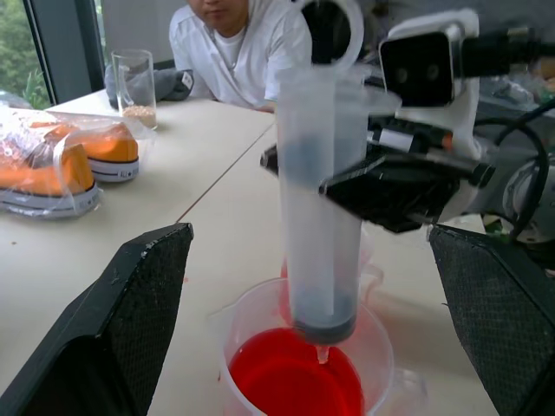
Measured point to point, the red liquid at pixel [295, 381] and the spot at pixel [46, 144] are 36.3cm apart.
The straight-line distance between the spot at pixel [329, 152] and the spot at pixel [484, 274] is 7.7cm.
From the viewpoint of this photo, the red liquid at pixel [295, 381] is 22.9cm away.
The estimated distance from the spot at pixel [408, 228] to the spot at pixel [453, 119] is 7.8cm.
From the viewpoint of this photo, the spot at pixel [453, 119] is 18.8cm away.
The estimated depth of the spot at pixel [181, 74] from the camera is 75.2cm.
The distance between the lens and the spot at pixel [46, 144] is 37.7cm.
